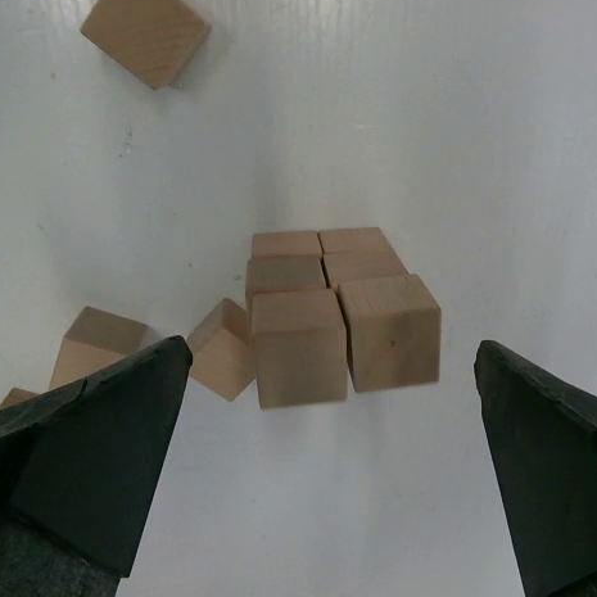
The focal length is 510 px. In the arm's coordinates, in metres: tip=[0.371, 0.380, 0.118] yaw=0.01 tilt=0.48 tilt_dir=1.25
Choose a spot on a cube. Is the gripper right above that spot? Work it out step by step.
Cube: pixel (393, 313)
Spot straight below the gripper: (322, 318)
Offset right in the image: about 0.022 m
Offset up in the image: about 0.003 m
Image right, in the arm's axes = (cos(yaw), sin(yaw)) = (cos(0.01), sin(0.01)) = (1.000, 0.010)
Image up, in the arm's axes = (-sin(yaw), cos(yaw)) = (-0.010, 1.000)
Move = offset right * image right + offset up * image up = 0.022 * (1.000, 0.010) + 0.003 * (-0.010, 1.000) = (0.022, 0.003) m
Goal = tip + move = (0.371, 0.380) + (0.022, 0.003) = (0.393, 0.383) m
Length of the move = sqrt(0.022^2 + 0.003^2) = 0.022 m
Lined up (within 0.02 m)? 0.022 >= 0.02, so no
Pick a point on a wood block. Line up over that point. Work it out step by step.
Wood block: pixel (139, 22)
Spot straight below the gripper: (322, 318)
Offset right in the image: about -0.055 m
Offset up in the image: about 0.091 m
Image right, in the arm's axes = (cos(yaw), sin(yaw)) = (cos(0.01), sin(0.01)) = (1.000, 0.010)
Image up, in the arm's axes = (-sin(yaw), cos(yaw)) = (-0.010, 1.000)
Move = offset right * image right + offset up * image up = -0.055 * (1.000, 0.010) + 0.091 * (-0.010, 1.000) = (-0.056, 0.090) m
Goal = tip + move = (0.371, 0.380) + (-0.056, 0.090) = (0.315, 0.470) m
Length of the move = sqrt((-0.056)^2 + 0.090^2) = 0.106 m
Lined up already (within 0.02 m)? 0.106 >= 0.02, so no
